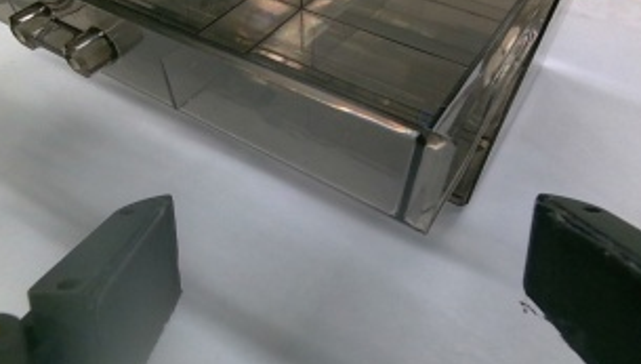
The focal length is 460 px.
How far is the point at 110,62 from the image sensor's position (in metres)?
0.129

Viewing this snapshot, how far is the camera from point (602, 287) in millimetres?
76

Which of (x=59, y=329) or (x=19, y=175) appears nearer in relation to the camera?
(x=59, y=329)

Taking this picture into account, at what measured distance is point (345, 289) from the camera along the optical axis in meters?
0.170

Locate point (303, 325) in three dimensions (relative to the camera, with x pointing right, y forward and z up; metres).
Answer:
(-0.006, 0.160, -0.051)

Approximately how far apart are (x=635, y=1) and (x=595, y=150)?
0.579ft

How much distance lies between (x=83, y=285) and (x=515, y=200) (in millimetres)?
183

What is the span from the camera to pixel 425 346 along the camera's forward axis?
0.514 ft

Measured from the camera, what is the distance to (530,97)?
25.2 cm

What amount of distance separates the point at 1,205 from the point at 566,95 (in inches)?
11.19

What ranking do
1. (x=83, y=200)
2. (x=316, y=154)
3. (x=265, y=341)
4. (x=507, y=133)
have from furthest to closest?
1. (x=507, y=133)
2. (x=83, y=200)
3. (x=265, y=341)
4. (x=316, y=154)

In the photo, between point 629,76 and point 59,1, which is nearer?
point 59,1

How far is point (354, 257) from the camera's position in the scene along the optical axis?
18.0cm

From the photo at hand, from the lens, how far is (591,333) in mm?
79

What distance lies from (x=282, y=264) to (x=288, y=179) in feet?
0.143

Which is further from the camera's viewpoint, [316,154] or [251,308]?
[251,308]

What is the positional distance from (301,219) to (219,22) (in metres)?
0.097

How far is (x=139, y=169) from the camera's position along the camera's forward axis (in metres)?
0.207

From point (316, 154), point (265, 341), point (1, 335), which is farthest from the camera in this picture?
point (265, 341)

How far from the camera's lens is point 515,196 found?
204mm

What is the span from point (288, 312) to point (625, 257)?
0.114 meters

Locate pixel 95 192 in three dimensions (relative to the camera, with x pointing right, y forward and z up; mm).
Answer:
(-99, 197, -5)

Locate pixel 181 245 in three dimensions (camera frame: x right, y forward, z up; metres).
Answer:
(-0.056, 0.181, -0.025)
